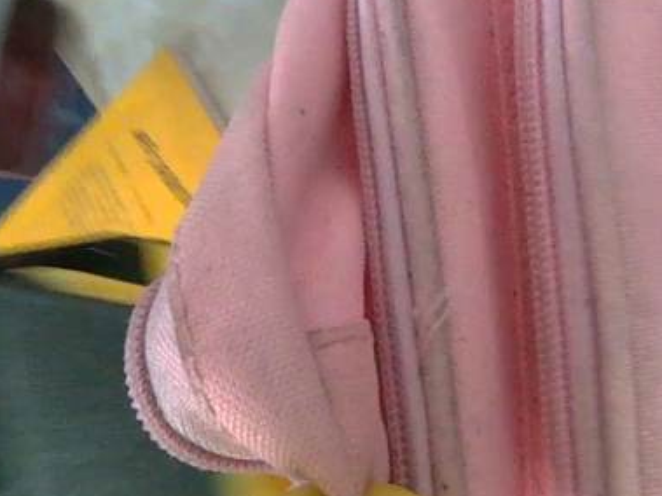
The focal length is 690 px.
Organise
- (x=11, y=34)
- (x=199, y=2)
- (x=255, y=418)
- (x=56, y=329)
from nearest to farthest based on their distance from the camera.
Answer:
(x=255, y=418)
(x=56, y=329)
(x=11, y=34)
(x=199, y=2)

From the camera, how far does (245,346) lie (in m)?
0.084

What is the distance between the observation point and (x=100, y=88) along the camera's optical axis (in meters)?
0.498

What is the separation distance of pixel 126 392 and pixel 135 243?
0.106 meters

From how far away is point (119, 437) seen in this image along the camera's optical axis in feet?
0.353

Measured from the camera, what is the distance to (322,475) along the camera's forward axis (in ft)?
0.266

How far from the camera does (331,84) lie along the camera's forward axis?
104mm

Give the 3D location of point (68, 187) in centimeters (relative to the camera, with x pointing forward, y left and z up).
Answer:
(48.3, 18.2, 4.2)

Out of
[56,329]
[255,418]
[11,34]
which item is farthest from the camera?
[11,34]

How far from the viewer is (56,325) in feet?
0.352

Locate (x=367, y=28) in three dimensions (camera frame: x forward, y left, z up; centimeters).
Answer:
(10.4, -0.6, 3.3)

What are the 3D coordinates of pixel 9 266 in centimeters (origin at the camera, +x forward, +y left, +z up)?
(15.6, 7.2, -0.4)

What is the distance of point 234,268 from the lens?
87mm

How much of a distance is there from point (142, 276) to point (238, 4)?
0.291 metres

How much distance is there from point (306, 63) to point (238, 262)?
33 mm

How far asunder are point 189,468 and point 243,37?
1.224ft

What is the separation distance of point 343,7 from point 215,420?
0.064 m

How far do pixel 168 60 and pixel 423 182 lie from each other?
0.387 metres

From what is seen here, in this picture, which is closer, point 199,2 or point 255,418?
point 255,418

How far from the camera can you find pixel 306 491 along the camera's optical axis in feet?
0.271

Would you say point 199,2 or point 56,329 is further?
point 199,2

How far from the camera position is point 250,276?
8.7 cm
